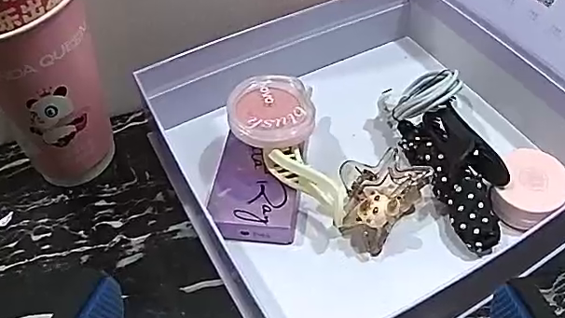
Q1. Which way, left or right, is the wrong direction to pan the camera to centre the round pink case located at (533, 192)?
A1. left

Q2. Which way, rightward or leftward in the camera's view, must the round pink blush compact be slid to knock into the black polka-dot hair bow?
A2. rightward

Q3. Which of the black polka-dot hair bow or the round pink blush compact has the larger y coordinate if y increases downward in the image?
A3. the black polka-dot hair bow

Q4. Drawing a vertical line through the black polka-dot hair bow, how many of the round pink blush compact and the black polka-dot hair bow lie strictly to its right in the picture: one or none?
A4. none

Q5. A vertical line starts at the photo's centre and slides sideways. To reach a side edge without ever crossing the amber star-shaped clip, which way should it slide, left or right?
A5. left

